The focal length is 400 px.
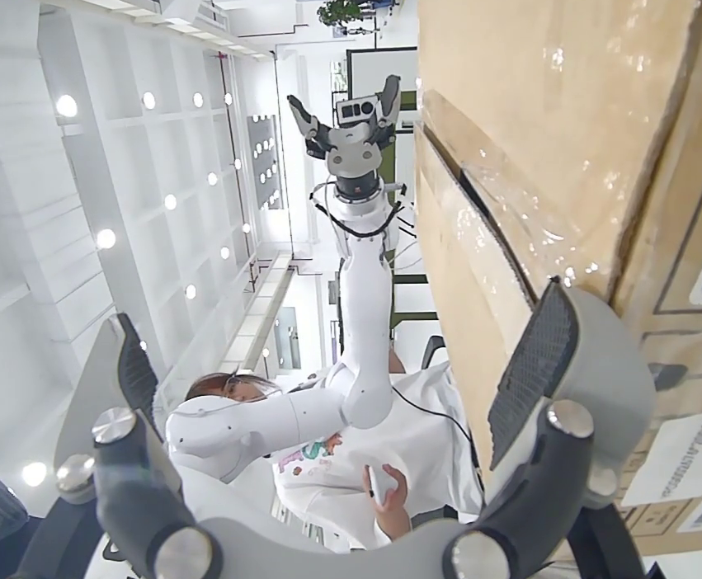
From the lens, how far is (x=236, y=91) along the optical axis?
7.442 m

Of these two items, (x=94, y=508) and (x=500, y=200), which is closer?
(x=94, y=508)

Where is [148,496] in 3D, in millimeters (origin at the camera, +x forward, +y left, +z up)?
(63, 34, -34)

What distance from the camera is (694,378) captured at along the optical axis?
91 millimetres

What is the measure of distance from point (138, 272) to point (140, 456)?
6.015 meters

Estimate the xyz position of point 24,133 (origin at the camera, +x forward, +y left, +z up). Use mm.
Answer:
(3936, 3455, 1649)

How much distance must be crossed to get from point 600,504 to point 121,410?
0.095 m

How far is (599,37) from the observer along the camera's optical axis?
0.249 feet

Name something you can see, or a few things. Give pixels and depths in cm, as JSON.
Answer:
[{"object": "box", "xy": [576, 77], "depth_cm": 8.6}]

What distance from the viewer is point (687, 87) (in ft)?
0.190

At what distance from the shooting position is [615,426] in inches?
2.88

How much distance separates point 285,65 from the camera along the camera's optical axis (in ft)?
23.117

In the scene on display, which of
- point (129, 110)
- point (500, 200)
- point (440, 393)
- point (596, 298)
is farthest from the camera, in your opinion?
point (129, 110)

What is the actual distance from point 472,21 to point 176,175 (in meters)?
6.972

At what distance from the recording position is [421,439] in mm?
891

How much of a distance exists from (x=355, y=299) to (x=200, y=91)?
7.656 meters

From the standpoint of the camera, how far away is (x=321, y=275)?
23.613ft

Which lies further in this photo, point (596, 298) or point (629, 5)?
point (596, 298)
